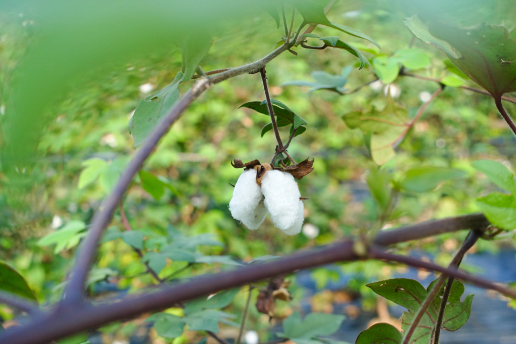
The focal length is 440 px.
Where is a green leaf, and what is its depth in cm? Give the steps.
Pixel: (153, 110)
Edges: (133, 136), (182, 74)
Size in the image = √((182 - 133)² + (136 - 74)²) = 79 px
Real size ≈ 4.5 cm
Distance from the camera = focal length × real size / size in the image = 440 × 4.5 / 79 = 25.1 cm
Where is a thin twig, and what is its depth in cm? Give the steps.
Pixel: (271, 109)
Edges: (262, 70), (281, 150)
Size in the image = √((281 - 262)² + (150 - 70)²) = 82 px
Real size ≈ 5.3 cm
Distance from the camera = focal length × real size / size in the image = 440 × 5.3 / 82 = 28.4 cm
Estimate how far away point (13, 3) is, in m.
0.119
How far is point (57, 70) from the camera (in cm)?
11.6
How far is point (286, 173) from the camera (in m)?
0.287
